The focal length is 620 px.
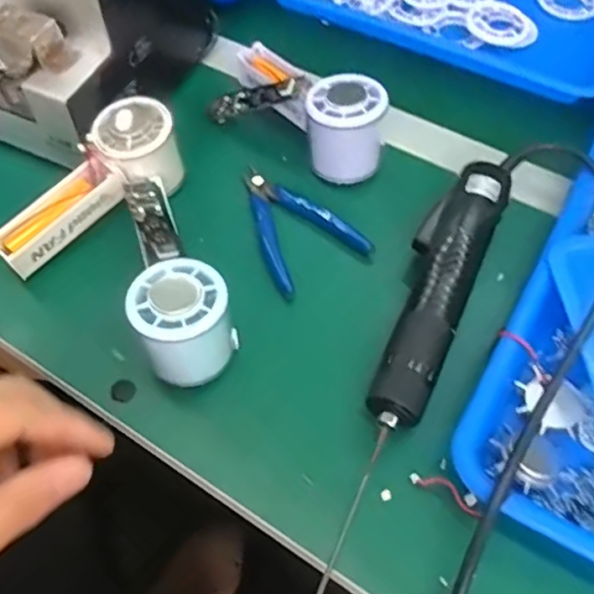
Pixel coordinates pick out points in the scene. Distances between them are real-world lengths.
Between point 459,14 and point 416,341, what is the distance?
1.193ft

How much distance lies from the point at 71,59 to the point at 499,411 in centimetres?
36.7

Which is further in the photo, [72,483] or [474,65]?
[474,65]

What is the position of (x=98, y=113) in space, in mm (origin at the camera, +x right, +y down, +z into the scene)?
(-142, -131, 443)

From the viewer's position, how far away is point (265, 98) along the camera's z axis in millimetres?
489

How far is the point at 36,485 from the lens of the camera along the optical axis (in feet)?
0.890

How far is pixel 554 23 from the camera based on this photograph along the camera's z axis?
1.950 feet

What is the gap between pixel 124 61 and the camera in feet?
1.487

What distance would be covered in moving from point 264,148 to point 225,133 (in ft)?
0.119

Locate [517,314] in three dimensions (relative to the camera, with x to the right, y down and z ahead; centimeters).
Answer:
(14.1, 1.1, 40.8)

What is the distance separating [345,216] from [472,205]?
0.093 meters

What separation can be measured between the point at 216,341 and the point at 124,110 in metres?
0.177

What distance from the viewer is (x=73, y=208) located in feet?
1.382

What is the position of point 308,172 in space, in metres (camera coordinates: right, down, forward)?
(0.008, -0.097, 0.489)

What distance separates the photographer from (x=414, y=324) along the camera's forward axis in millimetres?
381

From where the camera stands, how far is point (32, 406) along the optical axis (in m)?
0.282

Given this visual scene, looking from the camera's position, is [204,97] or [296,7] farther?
[296,7]

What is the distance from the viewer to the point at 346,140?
19.10 inches

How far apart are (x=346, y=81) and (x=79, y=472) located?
32.6cm

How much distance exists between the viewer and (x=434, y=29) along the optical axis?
585 millimetres

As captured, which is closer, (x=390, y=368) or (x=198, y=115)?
(x=390, y=368)

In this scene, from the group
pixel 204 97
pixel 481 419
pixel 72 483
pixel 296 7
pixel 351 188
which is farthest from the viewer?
pixel 296 7

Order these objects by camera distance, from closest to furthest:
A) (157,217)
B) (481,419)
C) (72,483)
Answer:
(72,483) → (481,419) → (157,217)
